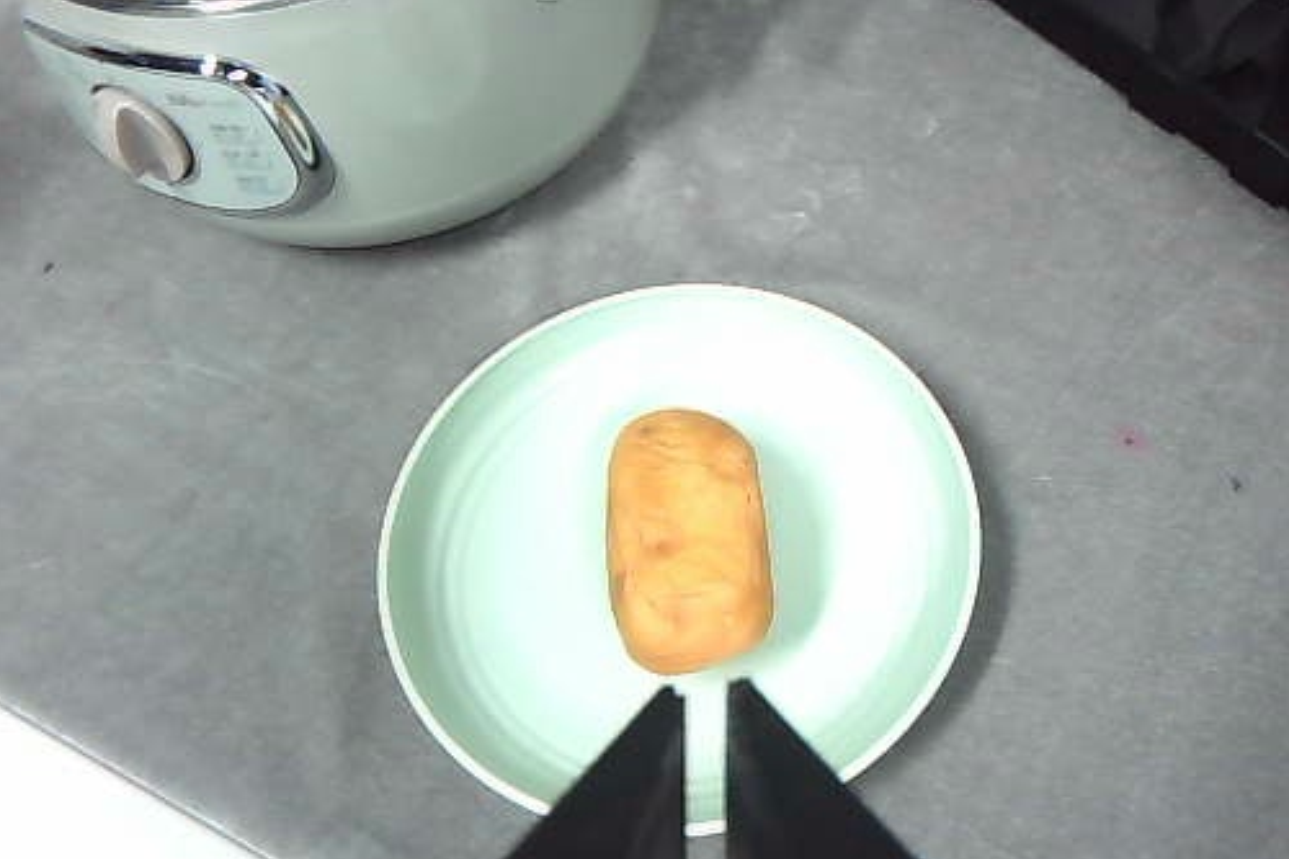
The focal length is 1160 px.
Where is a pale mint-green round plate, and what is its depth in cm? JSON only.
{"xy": [511, 666], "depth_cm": 38.7}
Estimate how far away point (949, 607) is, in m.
0.371
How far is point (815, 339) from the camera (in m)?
0.424
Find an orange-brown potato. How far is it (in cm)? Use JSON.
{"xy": [689, 563], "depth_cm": 34.5}
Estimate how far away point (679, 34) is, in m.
0.540
